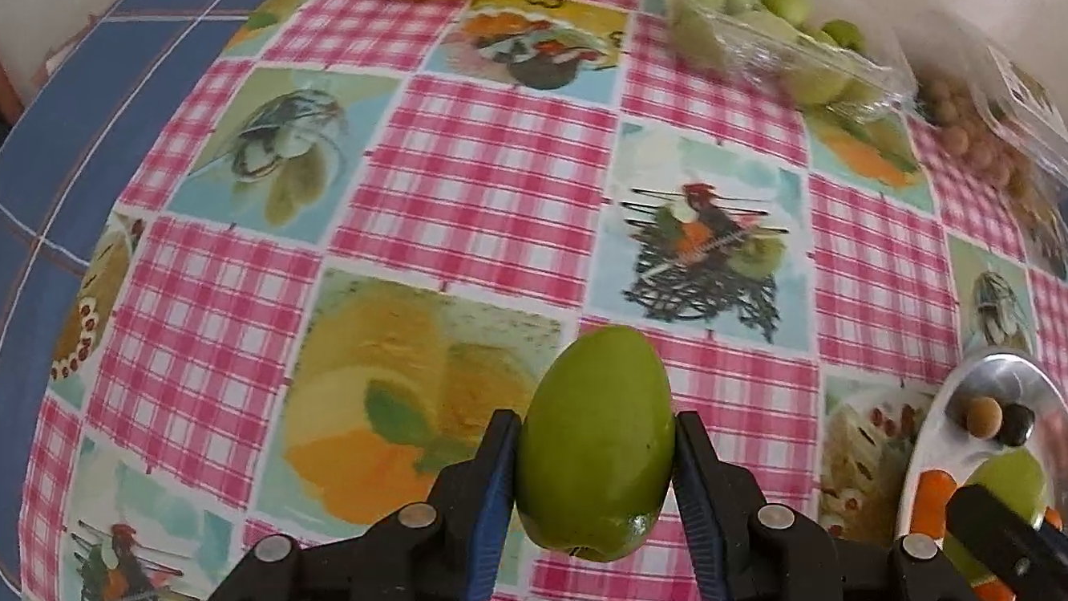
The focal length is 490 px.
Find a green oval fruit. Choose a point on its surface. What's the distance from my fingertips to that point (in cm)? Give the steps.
Where the fingertips would meet: at (589, 421), depth ≈ 13.1 cm
Green oval fruit: at (596, 443), depth ≈ 9.9 cm
Ahead = object depth - fingertip depth = 9.9 - 13.1 = -3.2 cm
Right of the fingertips ≈ 0.2 cm
Down from the fingertips ≈ -0.4 cm
Distance = √(ahead² + right² + down²) = √((-3.2)² + 0.2² + (-0.4)²) = 3.2 cm
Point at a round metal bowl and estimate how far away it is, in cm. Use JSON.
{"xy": [1002, 374], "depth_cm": 22.7}
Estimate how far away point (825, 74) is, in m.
0.274
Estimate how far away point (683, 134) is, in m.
0.275
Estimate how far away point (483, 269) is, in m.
0.222
